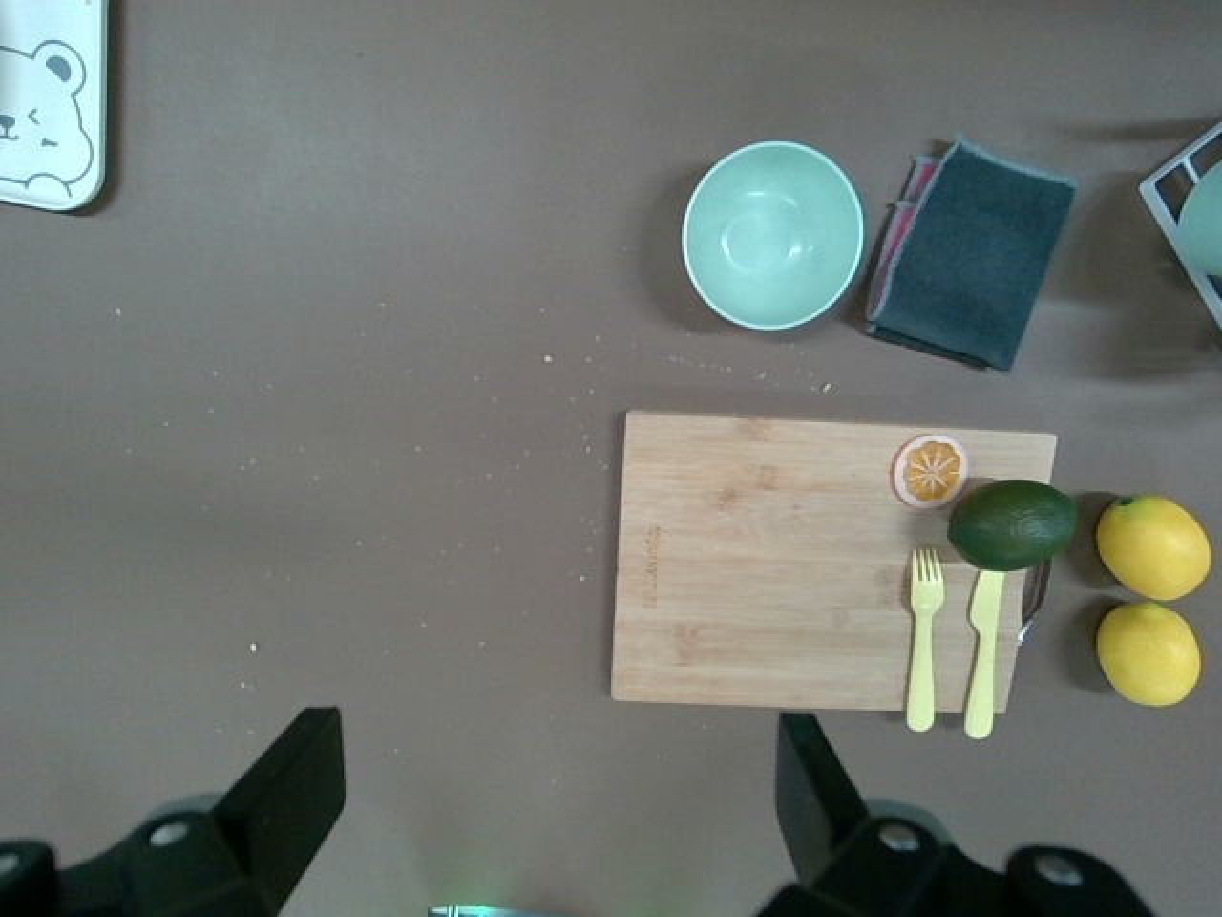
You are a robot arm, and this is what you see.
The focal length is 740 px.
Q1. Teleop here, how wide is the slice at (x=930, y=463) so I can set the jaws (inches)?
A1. About 2.2 in

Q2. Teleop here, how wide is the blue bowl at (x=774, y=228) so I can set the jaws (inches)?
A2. About 4.7 in

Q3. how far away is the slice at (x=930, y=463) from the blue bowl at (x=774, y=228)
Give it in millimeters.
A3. About 211 mm

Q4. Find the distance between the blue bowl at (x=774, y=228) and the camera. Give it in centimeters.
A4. About 51.9 cm

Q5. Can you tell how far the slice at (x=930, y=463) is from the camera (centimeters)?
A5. About 55.4 cm

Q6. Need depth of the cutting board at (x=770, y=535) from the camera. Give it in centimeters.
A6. About 57.0 cm

